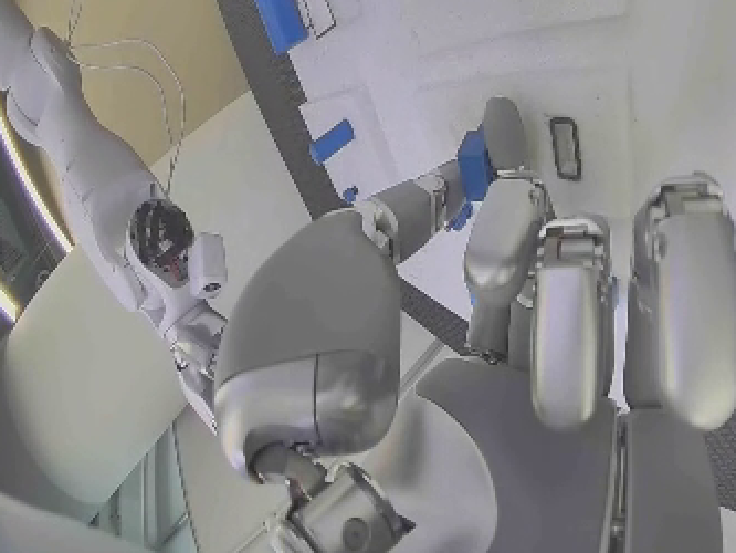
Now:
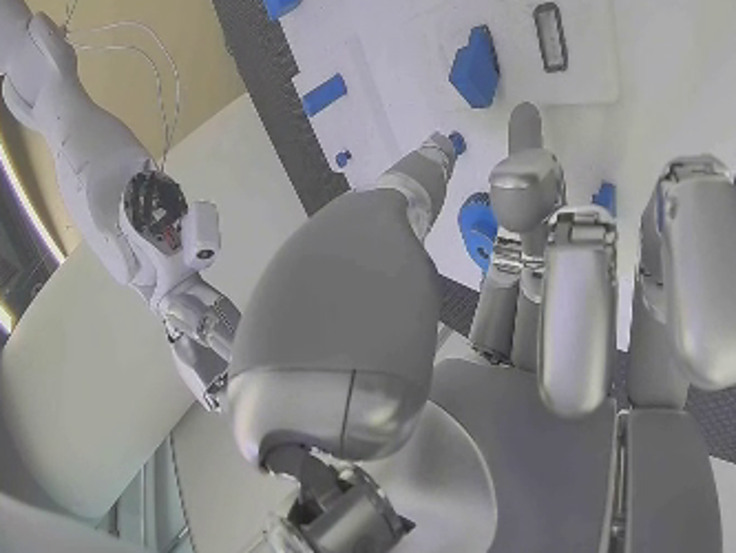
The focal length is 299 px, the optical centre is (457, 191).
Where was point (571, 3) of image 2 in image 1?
[590, 122]
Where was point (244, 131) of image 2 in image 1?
[250, 128]
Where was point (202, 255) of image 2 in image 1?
[208, 288]
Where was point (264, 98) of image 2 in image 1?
[272, 113]
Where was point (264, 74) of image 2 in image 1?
[271, 91]
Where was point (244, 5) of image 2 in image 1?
[250, 21]
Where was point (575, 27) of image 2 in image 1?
[592, 145]
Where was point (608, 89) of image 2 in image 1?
[619, 206]
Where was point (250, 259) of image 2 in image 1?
[255, 256]
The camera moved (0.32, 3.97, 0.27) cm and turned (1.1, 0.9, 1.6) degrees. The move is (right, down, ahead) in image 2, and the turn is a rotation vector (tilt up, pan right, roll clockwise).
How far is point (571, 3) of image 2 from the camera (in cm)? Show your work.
Match in image 1: (590, 122)
Lens distortion: too large to triangulate
Depth by eye ≈ 10.6 cm
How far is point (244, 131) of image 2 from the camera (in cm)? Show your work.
Match in image 1: (250, 128)
Lens distortion: too large to triangulate
Depth by eye ≈ 126.0 cm
